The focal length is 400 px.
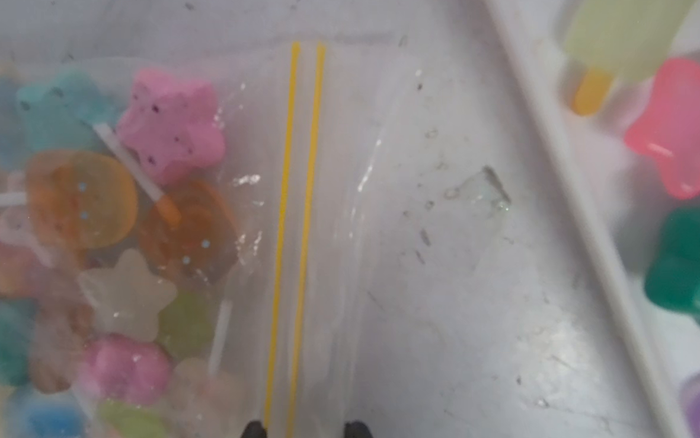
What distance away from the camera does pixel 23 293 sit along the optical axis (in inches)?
3.41

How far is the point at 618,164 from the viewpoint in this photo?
7.8cm

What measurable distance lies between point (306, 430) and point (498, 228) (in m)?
0.063

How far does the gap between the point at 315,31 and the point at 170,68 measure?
0.116 ft

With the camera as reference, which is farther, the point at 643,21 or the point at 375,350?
the point at 375,350

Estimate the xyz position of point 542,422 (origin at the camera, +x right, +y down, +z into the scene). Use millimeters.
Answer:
(43, 43, 95)

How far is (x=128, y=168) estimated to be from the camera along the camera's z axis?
8.1cm

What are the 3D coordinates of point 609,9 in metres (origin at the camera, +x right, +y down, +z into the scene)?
(0.045, -0.034, 0.075)

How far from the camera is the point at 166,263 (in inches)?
3.36

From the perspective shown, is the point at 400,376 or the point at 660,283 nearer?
the point at 660,283

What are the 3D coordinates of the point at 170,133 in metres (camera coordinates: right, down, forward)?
(-0.038, -0.017, 0.080)

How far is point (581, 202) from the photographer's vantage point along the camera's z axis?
0.263ft

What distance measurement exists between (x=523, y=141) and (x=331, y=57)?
0.043 m

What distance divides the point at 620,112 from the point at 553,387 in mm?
55

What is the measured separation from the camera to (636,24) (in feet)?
0.243

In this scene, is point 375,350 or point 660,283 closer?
point 660,283

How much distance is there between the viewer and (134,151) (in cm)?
8.1

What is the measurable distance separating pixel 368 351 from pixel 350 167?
42 millimetres

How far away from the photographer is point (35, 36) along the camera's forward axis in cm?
9.5

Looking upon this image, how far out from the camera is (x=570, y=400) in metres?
0.093

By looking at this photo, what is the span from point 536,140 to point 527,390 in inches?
2.04
